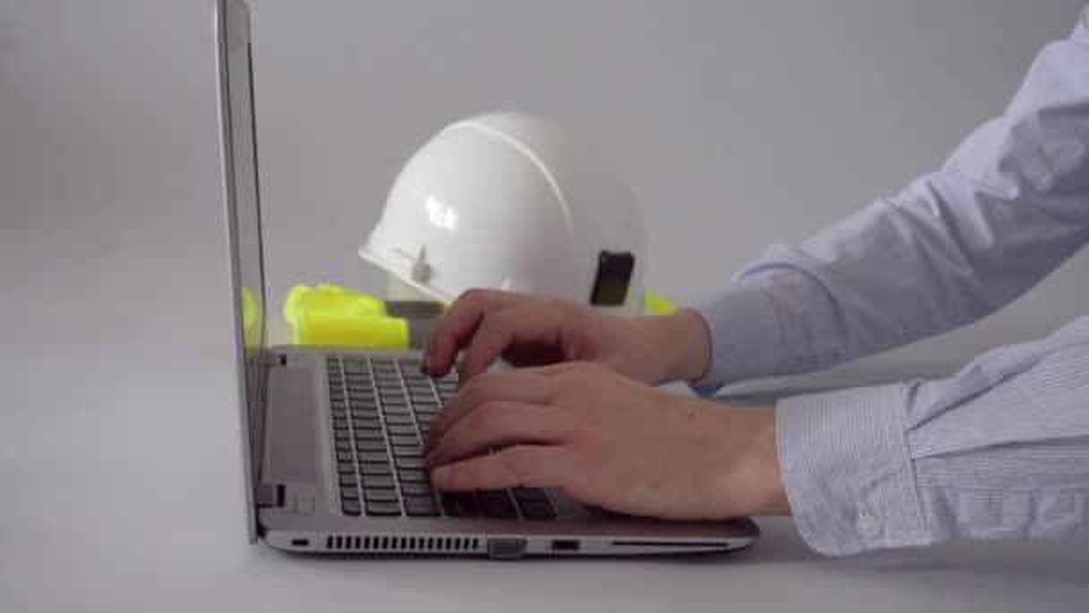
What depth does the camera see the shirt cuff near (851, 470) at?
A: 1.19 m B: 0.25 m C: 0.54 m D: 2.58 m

A

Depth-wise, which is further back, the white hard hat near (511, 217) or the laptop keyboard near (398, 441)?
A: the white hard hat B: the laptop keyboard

A

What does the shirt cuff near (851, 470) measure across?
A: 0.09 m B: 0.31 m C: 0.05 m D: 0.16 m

A

